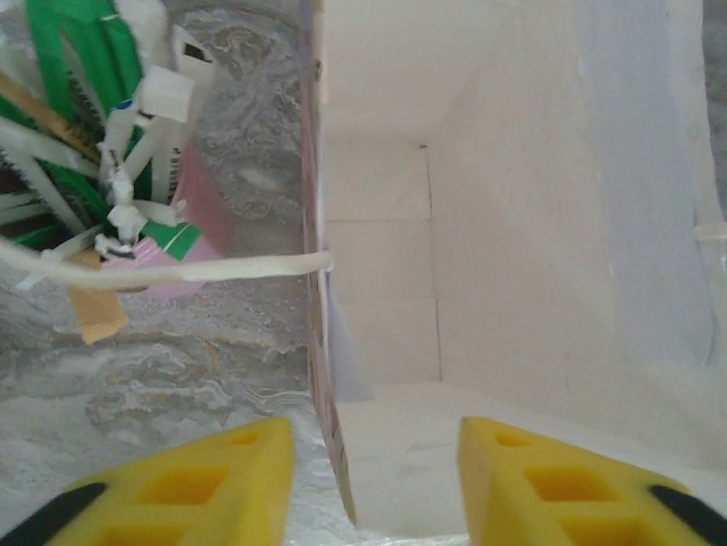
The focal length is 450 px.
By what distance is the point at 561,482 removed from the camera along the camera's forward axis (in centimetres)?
7.0

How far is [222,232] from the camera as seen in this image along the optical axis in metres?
0.332

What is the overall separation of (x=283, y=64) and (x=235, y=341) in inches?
9.58

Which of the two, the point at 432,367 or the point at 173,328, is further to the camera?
the point at 432,367

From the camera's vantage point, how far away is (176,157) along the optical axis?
7.56 inches

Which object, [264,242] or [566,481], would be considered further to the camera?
[264,242]

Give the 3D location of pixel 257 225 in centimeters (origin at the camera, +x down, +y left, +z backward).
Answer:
(-4.0, 9.2, -36.9)

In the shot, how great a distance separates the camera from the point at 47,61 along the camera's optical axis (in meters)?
0.164

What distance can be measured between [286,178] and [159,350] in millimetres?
172

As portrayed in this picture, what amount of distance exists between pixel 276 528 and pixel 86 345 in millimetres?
322

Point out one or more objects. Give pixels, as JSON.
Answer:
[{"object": "pink cup", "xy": [199, 222]}, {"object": "white bag", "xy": [511, 228]}]

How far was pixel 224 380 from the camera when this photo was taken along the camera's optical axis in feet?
1.144

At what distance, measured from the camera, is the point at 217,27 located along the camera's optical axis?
0.386 meters

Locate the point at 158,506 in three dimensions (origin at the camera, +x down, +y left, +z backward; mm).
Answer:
(30, 28, -58)

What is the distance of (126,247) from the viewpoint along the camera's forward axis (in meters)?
0.154

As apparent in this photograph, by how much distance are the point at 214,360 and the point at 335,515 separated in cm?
15.6

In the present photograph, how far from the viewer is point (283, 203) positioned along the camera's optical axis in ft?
1.230

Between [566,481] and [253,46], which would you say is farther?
[253,46]
